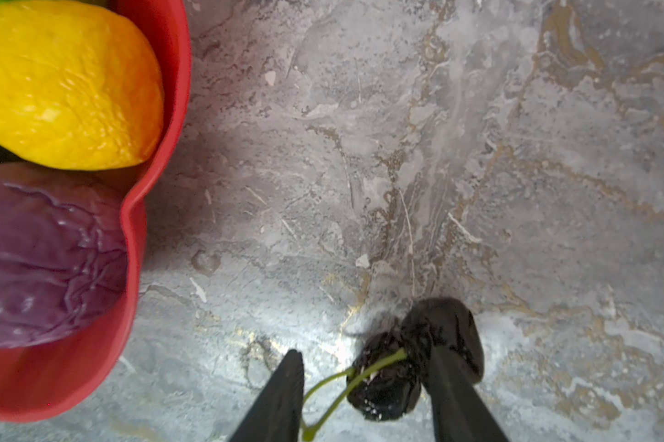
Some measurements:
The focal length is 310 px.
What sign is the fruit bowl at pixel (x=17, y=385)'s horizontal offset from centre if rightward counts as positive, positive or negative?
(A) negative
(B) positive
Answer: A
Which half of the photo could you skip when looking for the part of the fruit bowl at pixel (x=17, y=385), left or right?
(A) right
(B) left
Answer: A
